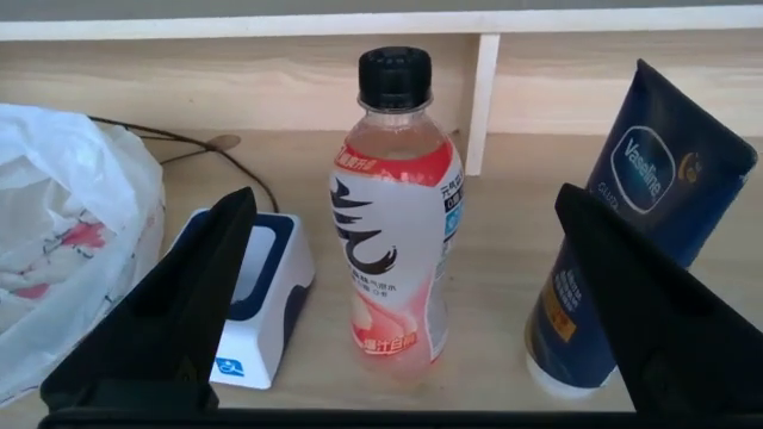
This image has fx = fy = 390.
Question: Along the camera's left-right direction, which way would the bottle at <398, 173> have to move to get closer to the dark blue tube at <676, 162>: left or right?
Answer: Right

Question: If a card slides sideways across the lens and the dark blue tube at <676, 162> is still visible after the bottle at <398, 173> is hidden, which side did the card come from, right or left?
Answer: Left

